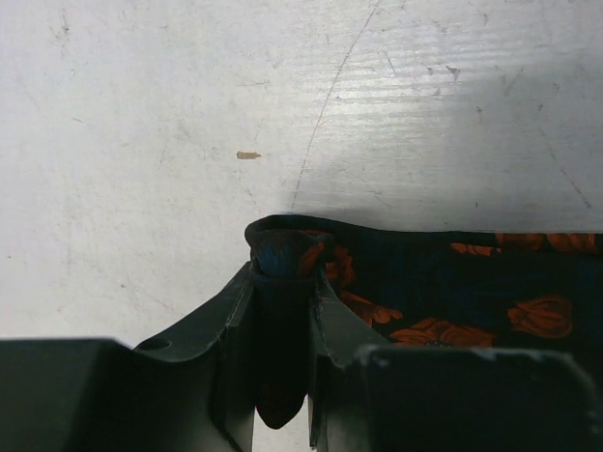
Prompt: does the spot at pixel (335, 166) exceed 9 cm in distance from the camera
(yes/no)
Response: yes

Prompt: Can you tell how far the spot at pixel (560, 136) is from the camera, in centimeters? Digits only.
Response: 12.6

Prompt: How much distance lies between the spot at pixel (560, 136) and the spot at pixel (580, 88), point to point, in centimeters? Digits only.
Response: 1.5

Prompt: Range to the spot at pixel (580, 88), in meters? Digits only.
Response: 0.121

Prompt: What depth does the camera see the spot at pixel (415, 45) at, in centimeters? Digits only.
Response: 13.6

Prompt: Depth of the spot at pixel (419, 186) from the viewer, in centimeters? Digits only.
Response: 14.8

